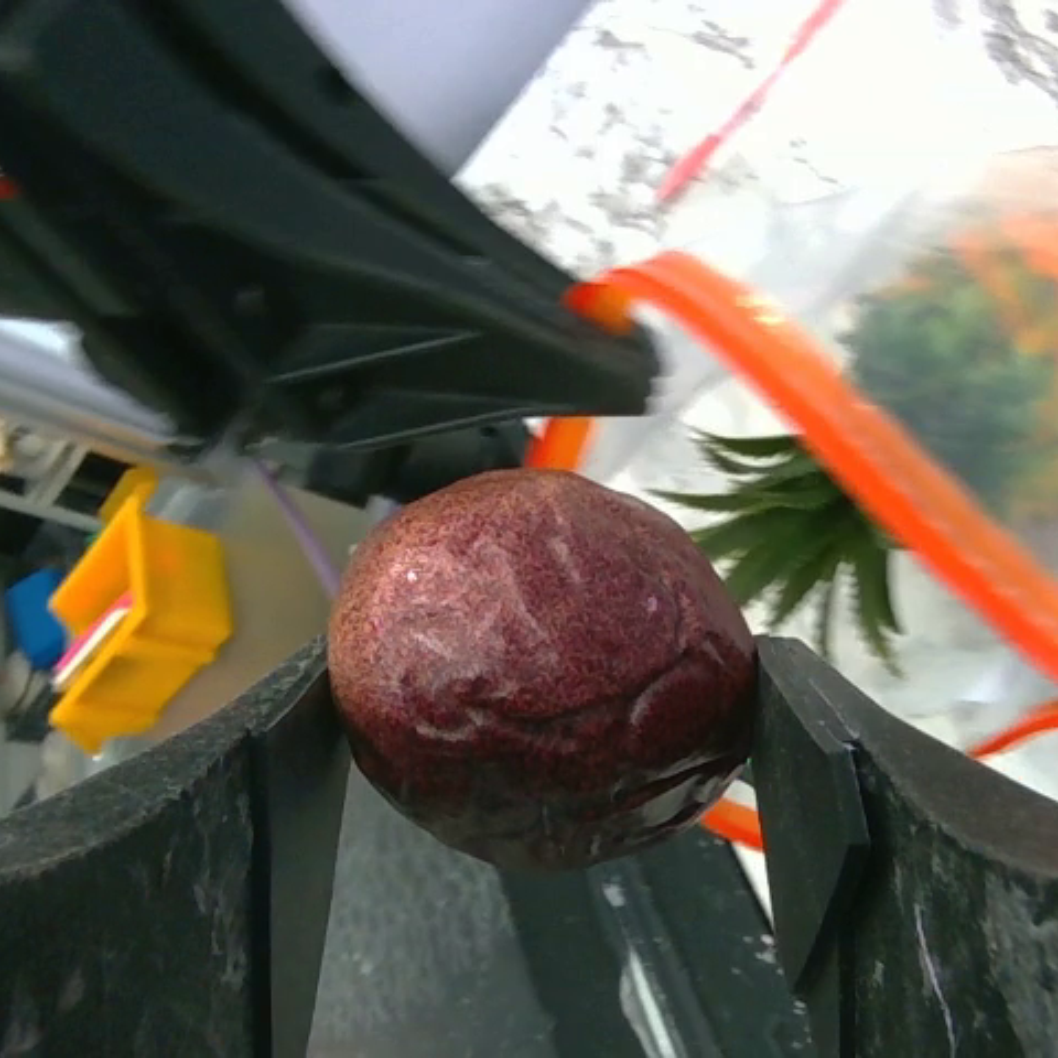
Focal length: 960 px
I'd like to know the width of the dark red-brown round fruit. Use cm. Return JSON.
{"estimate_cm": 5.3}
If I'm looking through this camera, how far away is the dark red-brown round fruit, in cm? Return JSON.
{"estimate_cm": 11.6}
